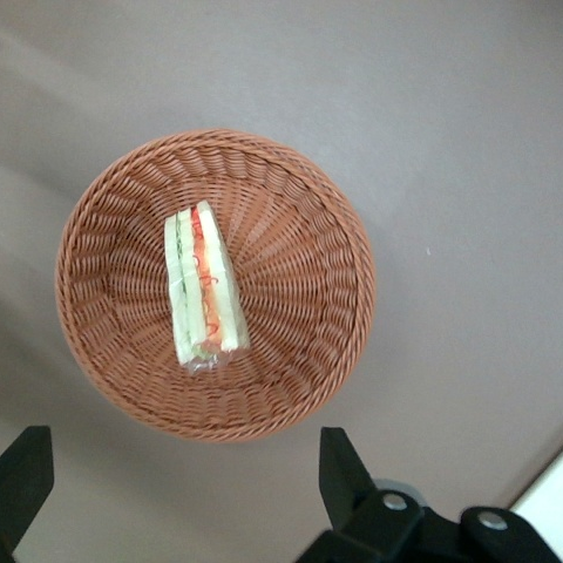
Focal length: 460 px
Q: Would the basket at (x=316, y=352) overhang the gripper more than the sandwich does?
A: Yes
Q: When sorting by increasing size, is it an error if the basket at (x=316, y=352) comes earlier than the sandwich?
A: Yes
